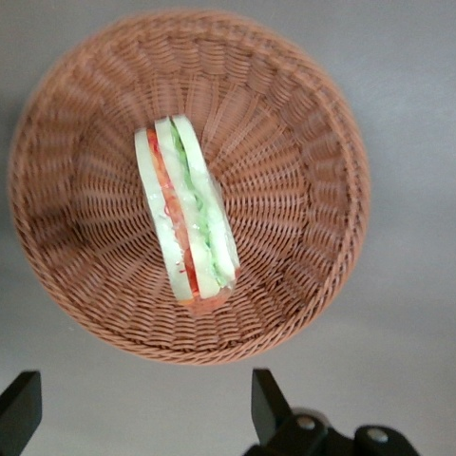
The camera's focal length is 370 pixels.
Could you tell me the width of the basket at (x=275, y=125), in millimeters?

289 mm

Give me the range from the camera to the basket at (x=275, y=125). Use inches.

12.4 in

